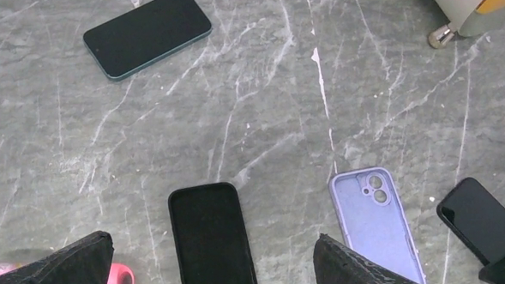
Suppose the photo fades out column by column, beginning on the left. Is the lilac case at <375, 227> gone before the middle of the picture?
no
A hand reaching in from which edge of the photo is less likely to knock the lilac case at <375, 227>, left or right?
left
